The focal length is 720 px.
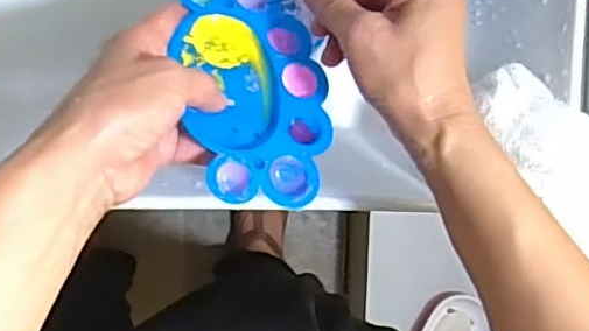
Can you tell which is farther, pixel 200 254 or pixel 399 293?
pixel 200 254

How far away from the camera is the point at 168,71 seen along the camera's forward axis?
35.8 cm

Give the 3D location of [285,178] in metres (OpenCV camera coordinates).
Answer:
(-0.005, 0.008, 0.416)

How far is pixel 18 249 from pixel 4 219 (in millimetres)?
14

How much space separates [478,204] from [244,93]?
0.15 meters

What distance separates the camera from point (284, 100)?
431 millimetres

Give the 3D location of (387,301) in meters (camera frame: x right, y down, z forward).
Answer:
(0.149, 0.216, 1.151)

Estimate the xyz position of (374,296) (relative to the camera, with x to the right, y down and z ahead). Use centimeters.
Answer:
(12.9, 21.0, 115.9)

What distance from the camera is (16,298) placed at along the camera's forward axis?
0.31 m

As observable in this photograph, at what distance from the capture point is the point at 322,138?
43.0 centimetres

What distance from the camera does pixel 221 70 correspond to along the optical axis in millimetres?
430

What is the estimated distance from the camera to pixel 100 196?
1.146 feet

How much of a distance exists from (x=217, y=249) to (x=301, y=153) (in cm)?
89.5

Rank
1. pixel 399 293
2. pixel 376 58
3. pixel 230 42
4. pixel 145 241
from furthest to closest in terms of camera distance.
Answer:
pixel 145 241 > pixel 399 293 > pixel 230 42 > pixel 376 58

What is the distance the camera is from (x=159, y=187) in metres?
0.46

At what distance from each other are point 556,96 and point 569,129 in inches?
1.82

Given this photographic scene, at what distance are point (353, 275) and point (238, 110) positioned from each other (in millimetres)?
898

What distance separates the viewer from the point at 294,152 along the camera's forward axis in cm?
41.7

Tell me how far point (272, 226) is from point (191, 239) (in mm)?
152

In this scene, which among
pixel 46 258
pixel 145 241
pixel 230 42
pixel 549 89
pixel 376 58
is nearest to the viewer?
pixel 46 258

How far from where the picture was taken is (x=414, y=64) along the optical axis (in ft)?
1.23

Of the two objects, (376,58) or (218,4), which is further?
(218,4)

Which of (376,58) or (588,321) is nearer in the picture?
(588,321)
